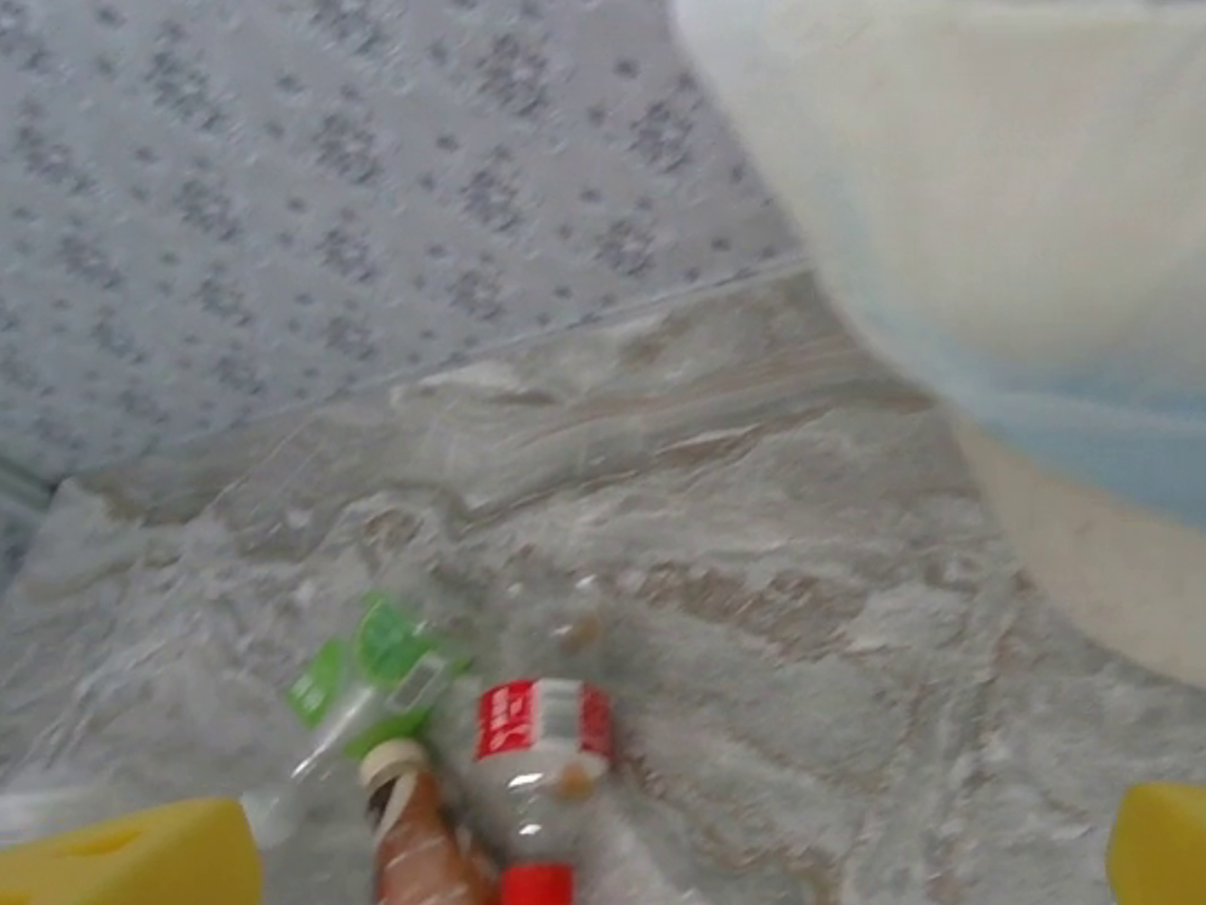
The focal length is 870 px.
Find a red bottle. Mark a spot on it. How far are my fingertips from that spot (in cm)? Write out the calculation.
Where the fingertips would meet: pixel (683, 832), depth ≈ 9.3 cm
Red bottle: pixel (536, 781), depth ≈ 37.8 cm
Ahead = object depth − fingertip depth = 37.8 − 9.3 = 28.5 cm
Right of the fingertips ≈ -6.1 cm
Down from the fingertips ≈ 8.6 cm
Distance = √(ahead² + right² + down²) = √(28.5² + (-6.1)² + 8.6²) = 30.4 cm
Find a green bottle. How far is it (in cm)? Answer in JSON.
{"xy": [371, 658], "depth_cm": 44.5}
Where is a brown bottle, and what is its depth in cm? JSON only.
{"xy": [438, 903], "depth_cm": 36.1}
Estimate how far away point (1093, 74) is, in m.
0.11
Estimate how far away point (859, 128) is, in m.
0.14
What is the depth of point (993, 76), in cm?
11.9
